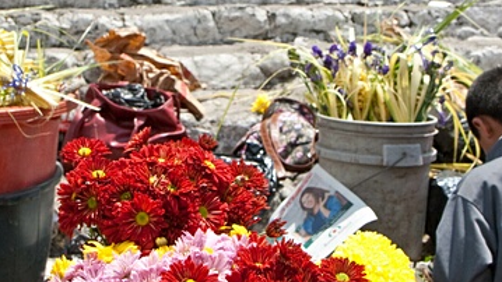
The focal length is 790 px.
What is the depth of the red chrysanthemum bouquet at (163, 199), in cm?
134.2
